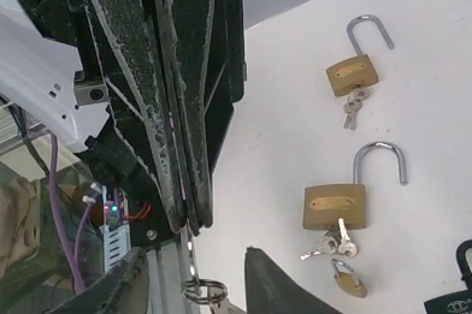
Input: After the wrist spins the camera 360 degrees about its viewing axis, where does the silver key @ column 348, row 248 appear, right or left?
Output: Right.
Input: In standard image coordinates, is the x value of the silver key @ column 348, row 248 greater than half the image width?
Output: Yes.
